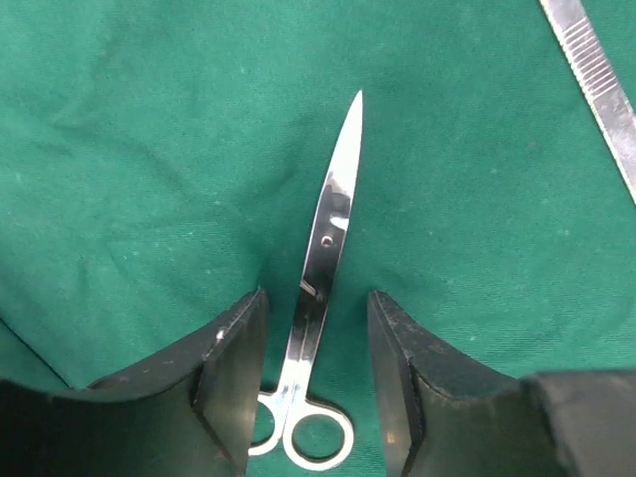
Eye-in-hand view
Q1. Tell me if the flat ridged steel handle at [612, 101] is nearer to the camera than 0.2 m. Reply YES or NO.
A1. YES

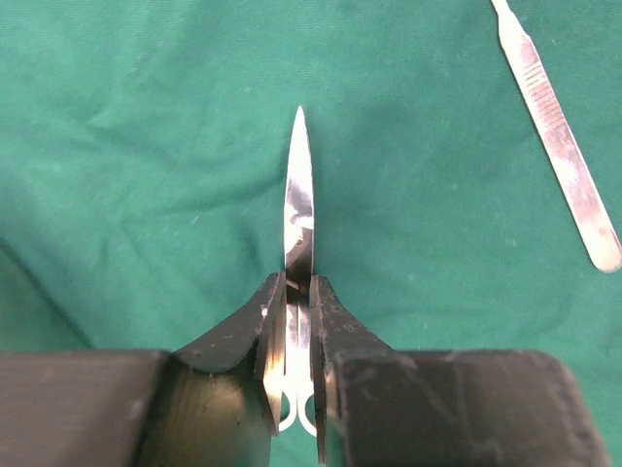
Q2. Tell me if the steel forceps at [299, 199] is nearer to the camera than 0.08 m. Reply YES or NO.
A2. NO

